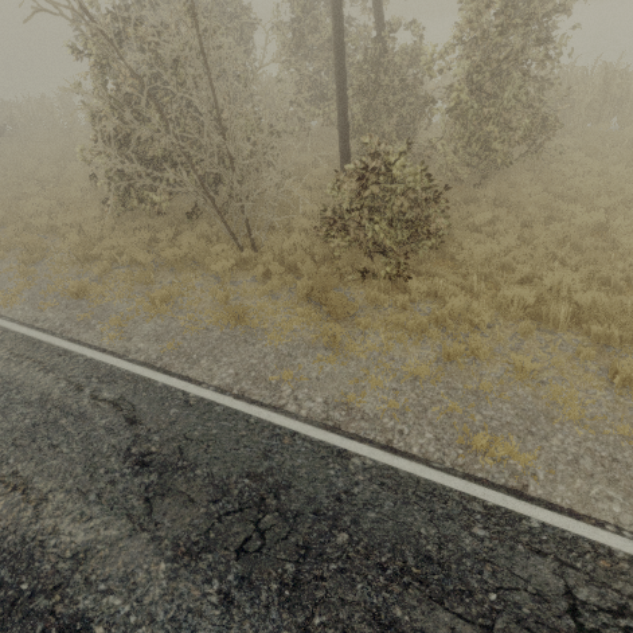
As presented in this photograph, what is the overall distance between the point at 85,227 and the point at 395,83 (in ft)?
31.7

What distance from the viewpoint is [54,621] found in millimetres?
4714

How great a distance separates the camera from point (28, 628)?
469cm

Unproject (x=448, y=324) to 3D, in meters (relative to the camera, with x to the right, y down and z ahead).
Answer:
(2.35, 0.14, 7.69)

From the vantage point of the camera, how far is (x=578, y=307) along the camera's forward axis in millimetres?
7746

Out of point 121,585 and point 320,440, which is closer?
point 121,585

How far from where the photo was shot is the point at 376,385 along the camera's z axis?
22.9ft

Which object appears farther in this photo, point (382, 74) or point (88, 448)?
point (382, 74)

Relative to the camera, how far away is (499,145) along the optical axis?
9901mm

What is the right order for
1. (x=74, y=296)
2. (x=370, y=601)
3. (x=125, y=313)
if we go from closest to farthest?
(x=370, y=601)
(x=125, y=313)
(x=74, y=296)

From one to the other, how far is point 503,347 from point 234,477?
15.8 feet

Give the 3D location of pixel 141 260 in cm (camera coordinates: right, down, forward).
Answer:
(-420, -136, 1028)

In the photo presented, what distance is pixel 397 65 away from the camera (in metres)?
11.3

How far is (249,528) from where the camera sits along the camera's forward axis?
5.25 metres

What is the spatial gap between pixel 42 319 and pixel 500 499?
9.76m

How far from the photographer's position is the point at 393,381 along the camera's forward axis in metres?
7.04

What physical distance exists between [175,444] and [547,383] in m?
5.69

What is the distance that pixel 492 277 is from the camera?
29.2 feet

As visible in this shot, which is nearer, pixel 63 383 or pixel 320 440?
pixel 320 440

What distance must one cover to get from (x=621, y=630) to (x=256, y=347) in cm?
614

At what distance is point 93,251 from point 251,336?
19.4 feet

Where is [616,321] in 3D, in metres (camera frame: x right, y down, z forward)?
(4.95, 0.09, 7.13)

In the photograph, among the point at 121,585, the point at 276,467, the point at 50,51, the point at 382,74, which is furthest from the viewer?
the point at 50,51
